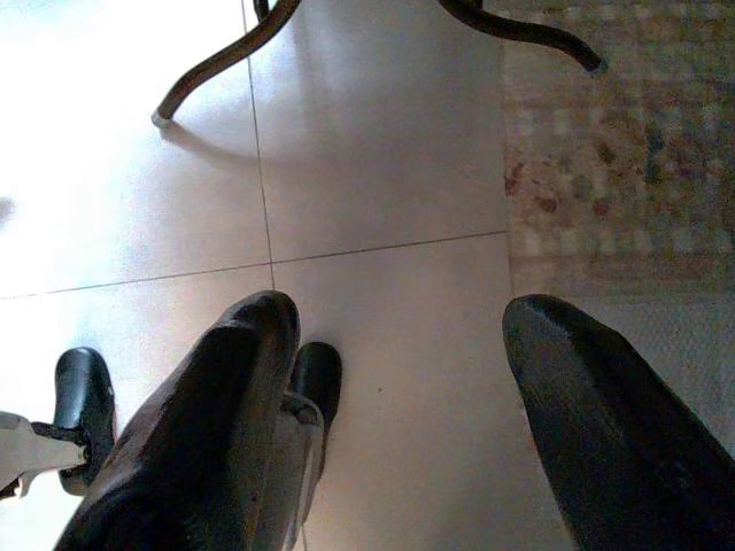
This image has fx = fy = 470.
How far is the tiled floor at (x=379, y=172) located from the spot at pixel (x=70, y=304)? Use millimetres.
Approximately 465 mm

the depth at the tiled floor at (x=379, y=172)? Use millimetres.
Approximately 646 mm

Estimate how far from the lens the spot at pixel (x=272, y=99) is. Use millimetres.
Approximately 647 mm

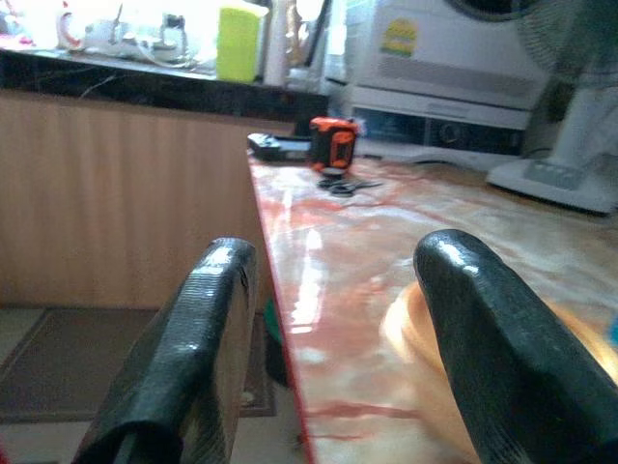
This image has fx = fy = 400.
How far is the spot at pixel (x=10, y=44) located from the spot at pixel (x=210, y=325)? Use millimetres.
Approximately 1381 mm

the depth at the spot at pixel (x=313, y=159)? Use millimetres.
Approximately 726 mm

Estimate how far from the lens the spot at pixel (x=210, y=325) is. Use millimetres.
Approximately 64 mm

